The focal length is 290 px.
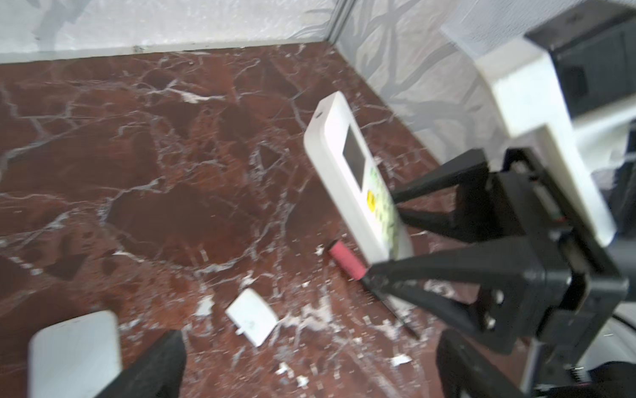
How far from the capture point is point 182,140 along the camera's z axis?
1.270 feet

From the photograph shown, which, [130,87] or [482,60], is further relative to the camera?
[130,87]

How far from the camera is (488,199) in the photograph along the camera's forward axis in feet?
0.638

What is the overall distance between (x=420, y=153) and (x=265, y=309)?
47.8cm

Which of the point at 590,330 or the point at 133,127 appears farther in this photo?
the point at 133,127

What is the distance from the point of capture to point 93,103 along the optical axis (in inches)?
14.06

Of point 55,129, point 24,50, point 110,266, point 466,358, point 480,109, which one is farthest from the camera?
point 480,109

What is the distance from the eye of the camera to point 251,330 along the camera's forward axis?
0.997 feet

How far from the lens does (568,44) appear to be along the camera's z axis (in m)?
0.098

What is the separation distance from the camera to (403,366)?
365 millimetres

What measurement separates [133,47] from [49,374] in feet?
1.440

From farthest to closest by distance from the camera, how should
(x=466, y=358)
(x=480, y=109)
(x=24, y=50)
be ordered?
1. (x=480, y=109)
2. (x=24, y=50)
3. (x=466, y=358)

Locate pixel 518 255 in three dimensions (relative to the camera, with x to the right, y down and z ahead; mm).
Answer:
(89, 23, 131)

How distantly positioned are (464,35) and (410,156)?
228 millimetres

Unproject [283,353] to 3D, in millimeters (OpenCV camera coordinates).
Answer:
(-37, 152, 313)

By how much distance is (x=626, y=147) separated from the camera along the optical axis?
0.414 feet

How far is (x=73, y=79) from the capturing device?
360 millimetres

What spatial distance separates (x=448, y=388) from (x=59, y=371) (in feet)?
0.921

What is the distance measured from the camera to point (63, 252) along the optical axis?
0.886 feet

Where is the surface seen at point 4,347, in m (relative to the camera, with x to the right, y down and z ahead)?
(-0.249, 0.110, 0.226)

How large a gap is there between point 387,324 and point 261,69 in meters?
0.466

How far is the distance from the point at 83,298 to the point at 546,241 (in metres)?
0.350
